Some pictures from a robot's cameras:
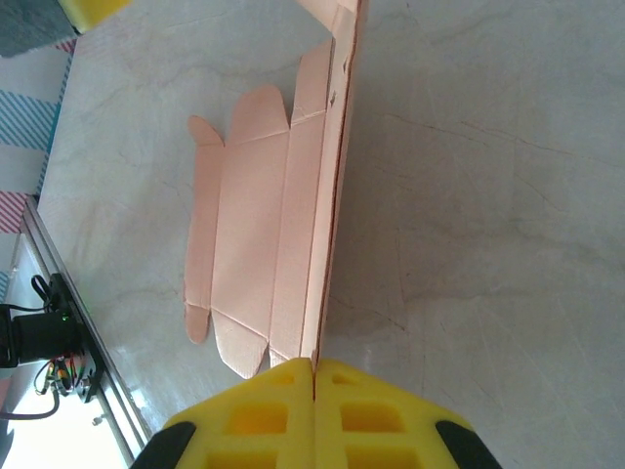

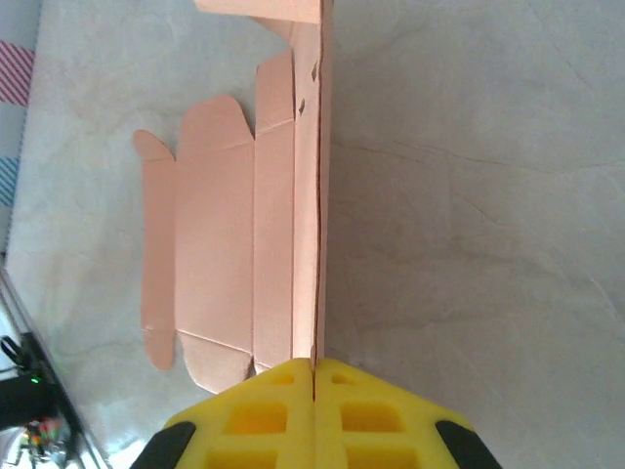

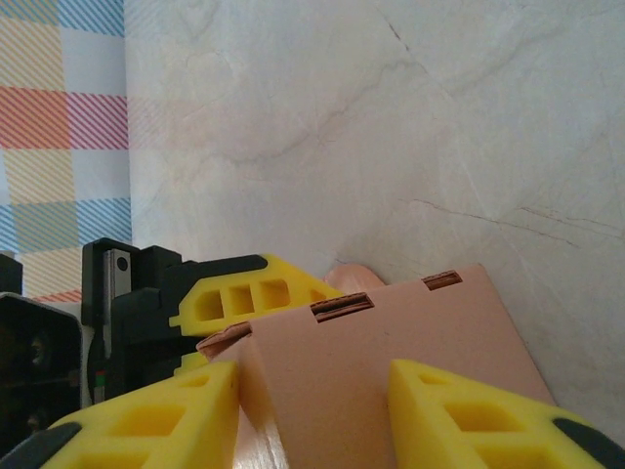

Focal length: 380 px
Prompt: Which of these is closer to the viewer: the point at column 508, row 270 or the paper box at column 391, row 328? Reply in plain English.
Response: Pretty sure it's the paper box at column 391, row 328.

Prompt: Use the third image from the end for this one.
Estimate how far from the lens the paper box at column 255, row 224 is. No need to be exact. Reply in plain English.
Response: About 0.29 m from the camera.

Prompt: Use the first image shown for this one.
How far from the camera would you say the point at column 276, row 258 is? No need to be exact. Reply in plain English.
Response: I'd say 0.27 m.

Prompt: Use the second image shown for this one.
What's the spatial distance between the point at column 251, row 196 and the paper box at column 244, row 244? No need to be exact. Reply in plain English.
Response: My estimate is 0.03 m.

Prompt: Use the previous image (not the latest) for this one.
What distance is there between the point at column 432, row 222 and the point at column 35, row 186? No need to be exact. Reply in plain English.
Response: Just about 0.57 m.

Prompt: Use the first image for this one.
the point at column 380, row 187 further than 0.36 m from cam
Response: no

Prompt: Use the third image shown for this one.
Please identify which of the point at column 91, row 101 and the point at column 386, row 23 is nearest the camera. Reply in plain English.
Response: It looks like the point at column 386, row 23 is nearer.

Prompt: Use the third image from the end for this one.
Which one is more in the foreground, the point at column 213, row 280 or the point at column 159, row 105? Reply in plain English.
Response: Closer: the point at column 213, row 280

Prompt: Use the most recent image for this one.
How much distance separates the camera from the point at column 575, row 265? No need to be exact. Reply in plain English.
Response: It's roughly 0.12 m from the lens.

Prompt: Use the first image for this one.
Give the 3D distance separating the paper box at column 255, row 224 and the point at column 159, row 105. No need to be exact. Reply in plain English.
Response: About 0.21 m apart.

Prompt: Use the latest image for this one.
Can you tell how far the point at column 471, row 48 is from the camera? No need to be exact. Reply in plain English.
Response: It's about 0.14 m away.

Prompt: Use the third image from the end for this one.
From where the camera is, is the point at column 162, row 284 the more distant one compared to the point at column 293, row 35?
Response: yes

